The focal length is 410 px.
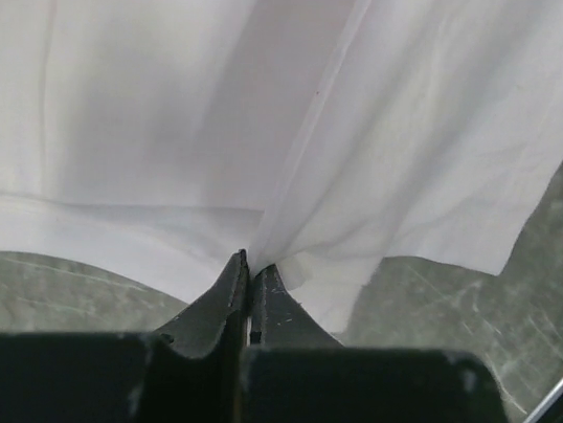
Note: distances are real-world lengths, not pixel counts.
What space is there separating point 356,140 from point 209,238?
3.54 inches

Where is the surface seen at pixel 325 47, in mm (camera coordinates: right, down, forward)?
(20, -73, 184)

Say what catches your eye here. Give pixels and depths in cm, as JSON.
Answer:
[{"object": "cloth", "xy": [254, 121], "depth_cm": 19.3}]

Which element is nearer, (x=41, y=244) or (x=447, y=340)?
(x=41, y=244)

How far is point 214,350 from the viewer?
6.6 cm

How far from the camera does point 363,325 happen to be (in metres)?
0.26

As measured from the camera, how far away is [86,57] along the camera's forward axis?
17.0 centimetres

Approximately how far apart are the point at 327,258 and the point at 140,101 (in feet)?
0.39

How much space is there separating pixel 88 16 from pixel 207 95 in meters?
0.06

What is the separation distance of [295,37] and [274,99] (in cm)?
2.8

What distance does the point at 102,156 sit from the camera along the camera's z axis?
18.8 cm

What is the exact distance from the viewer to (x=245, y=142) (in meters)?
0.20

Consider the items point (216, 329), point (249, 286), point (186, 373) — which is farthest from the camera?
point (249, 286)

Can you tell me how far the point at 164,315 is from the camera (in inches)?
9.02

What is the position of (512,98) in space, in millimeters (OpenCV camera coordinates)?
(116, -57, 208)

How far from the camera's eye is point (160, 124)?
0.19 m

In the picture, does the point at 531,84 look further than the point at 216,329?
Yes

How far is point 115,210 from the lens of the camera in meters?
0.20
